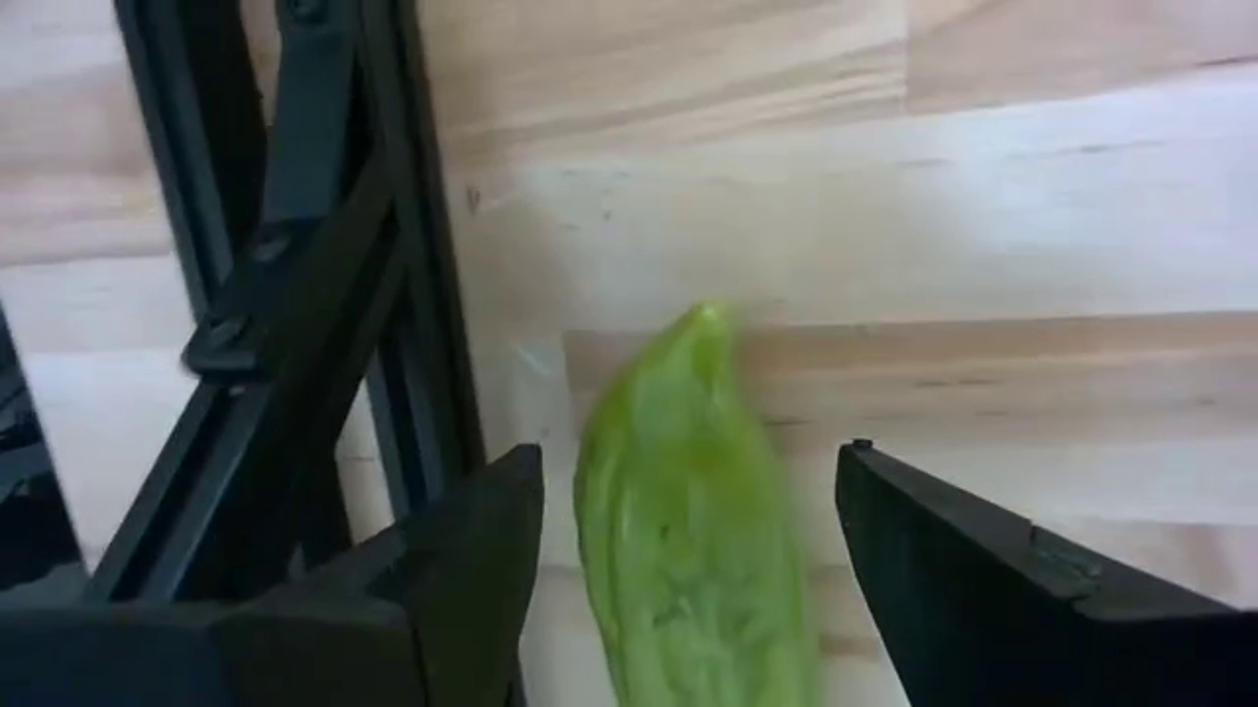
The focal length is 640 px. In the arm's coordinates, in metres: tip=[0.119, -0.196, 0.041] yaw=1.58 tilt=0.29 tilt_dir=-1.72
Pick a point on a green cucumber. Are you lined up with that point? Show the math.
Green cucumber: pixel (692, 521)
Going straight down, the gripper lands at: (713, 426)
Offset right in the image: about -0.003 m
Offset up in the image: about -0.019 m
Image right, in the arm's axes = (cos(yaw), sin(yaw)) = (cos(1.58), sin(1.58)) = (-0.009, 1.000)
Image up, in the arm's axes = (-sin(yaw), cos(yaw)) = (-1.000, -0.009)
Move = offset right * image right + offset up * image up = -0.003 * (-0.009, 1.000) + (-0.019) * (-1.000, -0.009) = (0.019, -0.003) m
Target = tip + move = (0.119, -0.196) + (0.019, -0.003) = (0.138, -0.199) m
Length of the move = sqrt(0.019^2 + (-0.003)^2) = 0.019 m
Lined up (within 0.02 m)? 0.019 < 0.02, so yes
